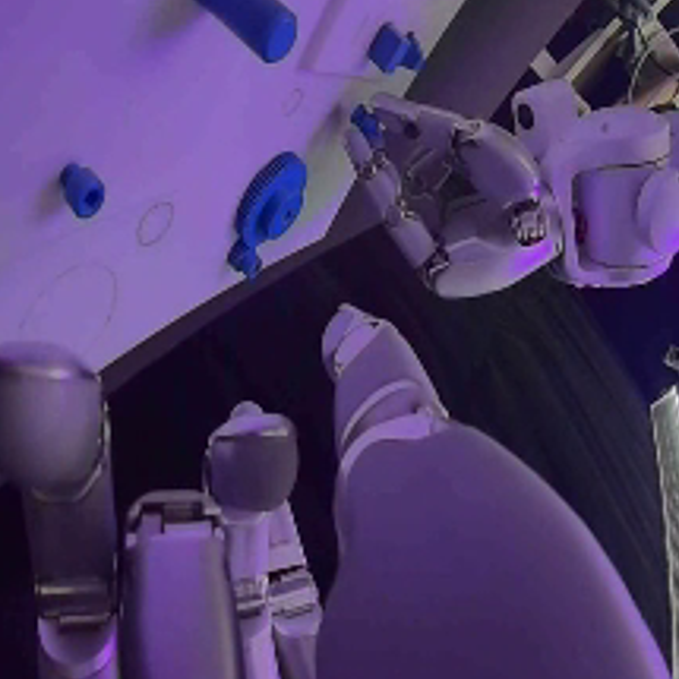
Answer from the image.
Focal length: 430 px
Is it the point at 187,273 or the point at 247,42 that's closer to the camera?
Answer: the point at 247,42
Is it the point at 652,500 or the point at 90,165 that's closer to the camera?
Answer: the point at 90,165
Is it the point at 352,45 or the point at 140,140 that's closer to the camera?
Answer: the point at 140,140
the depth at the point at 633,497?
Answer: about 1828 mm
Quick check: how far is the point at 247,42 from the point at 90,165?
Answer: about 71 mm
